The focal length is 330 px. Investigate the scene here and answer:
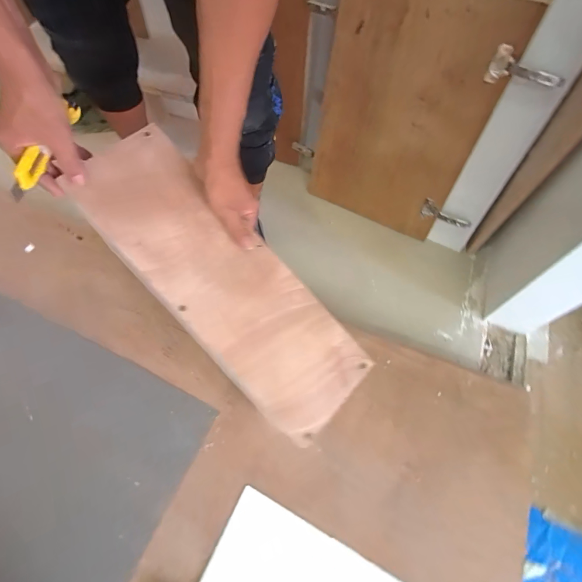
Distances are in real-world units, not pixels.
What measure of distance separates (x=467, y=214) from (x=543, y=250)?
184 mm

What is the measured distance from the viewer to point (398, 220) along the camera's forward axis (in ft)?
3.014

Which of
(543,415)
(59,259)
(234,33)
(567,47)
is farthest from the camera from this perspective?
(59,259)

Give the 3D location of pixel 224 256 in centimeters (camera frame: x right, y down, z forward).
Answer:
(-8.8, -4.7, 43.1)

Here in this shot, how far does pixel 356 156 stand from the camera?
2.837ft

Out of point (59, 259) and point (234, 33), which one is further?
point (59, 259)

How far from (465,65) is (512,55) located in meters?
0.077

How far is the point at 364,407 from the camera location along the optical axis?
66.2 cm

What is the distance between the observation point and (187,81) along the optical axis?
2.970 feet

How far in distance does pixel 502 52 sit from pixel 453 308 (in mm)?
552

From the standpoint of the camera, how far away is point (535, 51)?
1.925 feet

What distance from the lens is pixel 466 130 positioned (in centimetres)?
69.3

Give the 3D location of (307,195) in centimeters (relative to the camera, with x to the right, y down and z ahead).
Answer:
(5.1, -31.0, 104.8)

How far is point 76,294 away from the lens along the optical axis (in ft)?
2.633

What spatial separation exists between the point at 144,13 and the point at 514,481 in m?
1.295

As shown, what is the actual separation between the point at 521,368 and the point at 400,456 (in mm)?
397

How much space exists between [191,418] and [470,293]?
0.741 meters

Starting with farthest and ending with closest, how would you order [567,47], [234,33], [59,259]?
1. [59,259]
2. [567,47]
3. [234,33]

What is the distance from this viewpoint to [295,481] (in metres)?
0.609

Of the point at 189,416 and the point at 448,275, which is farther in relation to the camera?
the point at 448,275

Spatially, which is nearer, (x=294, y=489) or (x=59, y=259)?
(x=294, y=489)

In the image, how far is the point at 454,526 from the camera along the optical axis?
55.9 cm

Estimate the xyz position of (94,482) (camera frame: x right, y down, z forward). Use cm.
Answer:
(-38.4, 37.3, 66.3)
